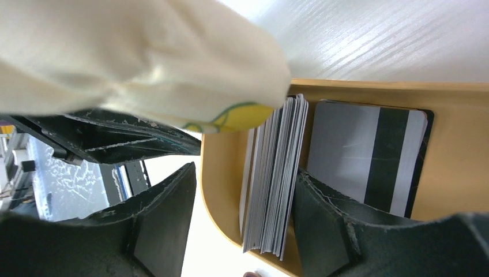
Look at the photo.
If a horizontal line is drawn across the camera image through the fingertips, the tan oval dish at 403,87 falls above it.
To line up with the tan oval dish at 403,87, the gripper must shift right.
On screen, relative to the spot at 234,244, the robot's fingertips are higher.
